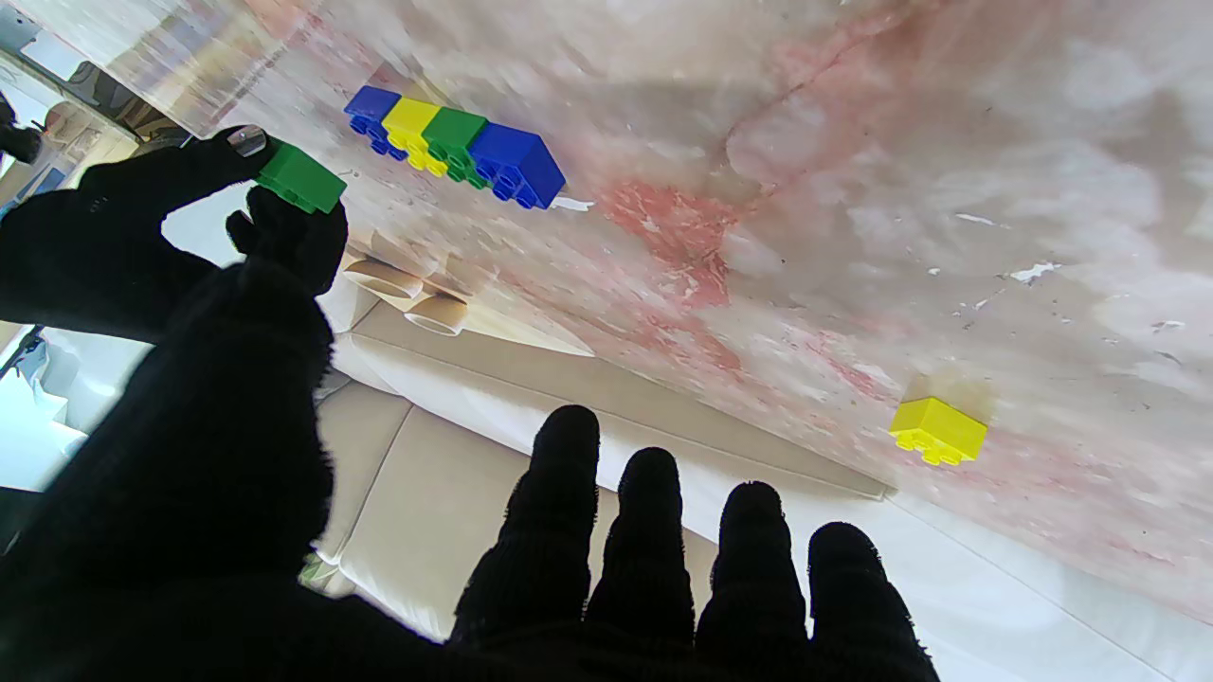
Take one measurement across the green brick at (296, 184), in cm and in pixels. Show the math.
Physical size: about 2.4 cm
Edge pixels: (286, 200), (312, 159)
Size in pixels = sqrt((312 - 286)^2 + (200 - 159)^2) = 49 px
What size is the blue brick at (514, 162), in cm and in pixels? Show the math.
Physical size: about 4.6 cm
Edge pixels: (485, 125), (548, 206)
Size in pixels = sqrt((548 - 485)^2 + (206 - 125)^2) = 103 px
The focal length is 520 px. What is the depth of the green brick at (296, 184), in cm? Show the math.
Distance = focal length * physical size / size in pixels = 520 * 2.4 / 49 = 25.5 cm
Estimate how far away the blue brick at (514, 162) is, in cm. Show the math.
Distance = focal length * physical size / size in pixels = 520 * 4.6 / 103 = 23.2 cm
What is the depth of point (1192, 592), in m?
0.313
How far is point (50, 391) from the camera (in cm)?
197.2
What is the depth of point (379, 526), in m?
0.660
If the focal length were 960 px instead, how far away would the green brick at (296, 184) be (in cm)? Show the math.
Distance = focal length * physical size / size in pixels = 960 * 2.4 / 49 = 47.0 cm
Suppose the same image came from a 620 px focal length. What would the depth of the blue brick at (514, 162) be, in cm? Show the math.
Distance = focal length * physical size / size in pixels = 620 * 4.6 / 103 = 27.7 cm
